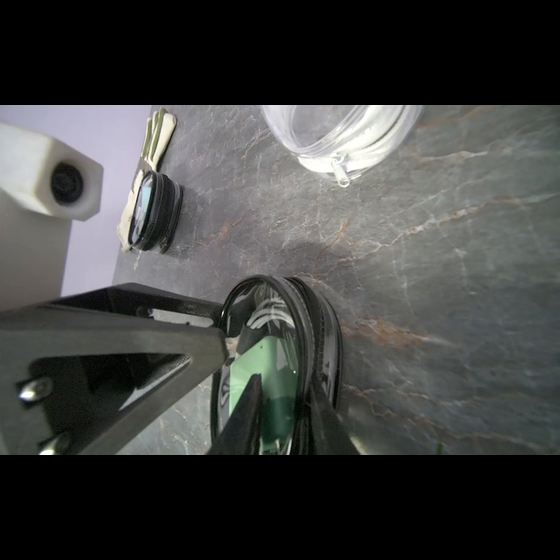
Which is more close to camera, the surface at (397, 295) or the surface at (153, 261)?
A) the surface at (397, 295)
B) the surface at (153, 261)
A
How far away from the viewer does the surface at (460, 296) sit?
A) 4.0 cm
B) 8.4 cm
B
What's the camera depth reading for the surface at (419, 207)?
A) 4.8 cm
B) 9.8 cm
B
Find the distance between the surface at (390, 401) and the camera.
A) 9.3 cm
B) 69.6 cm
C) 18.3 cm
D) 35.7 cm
A
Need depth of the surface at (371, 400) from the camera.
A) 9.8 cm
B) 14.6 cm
A
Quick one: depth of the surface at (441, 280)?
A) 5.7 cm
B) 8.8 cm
B
